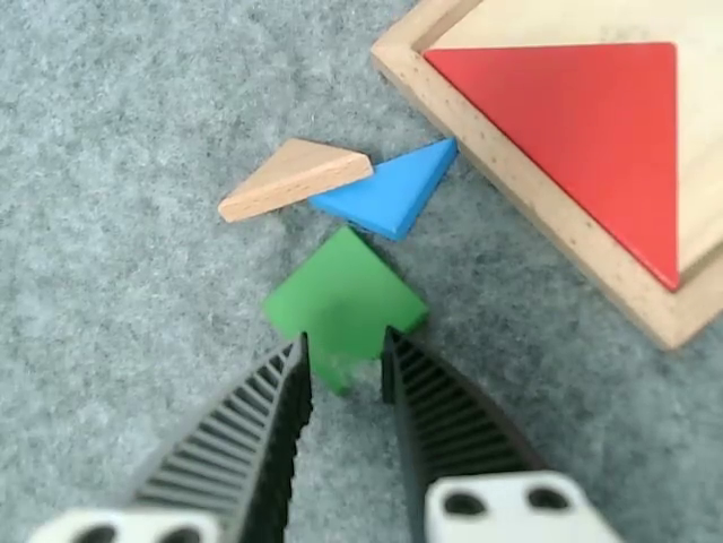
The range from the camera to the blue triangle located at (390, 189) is 13.7 cm.
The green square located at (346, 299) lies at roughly 13.4 cm from the camera.
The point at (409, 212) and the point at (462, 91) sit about 3.6 cm from each other.
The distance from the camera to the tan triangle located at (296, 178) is 13.6 cm.
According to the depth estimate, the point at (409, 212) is 13.5 cm from the camera.
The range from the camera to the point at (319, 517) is 14.2 cm.
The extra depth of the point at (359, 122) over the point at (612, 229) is 2.5 cm.
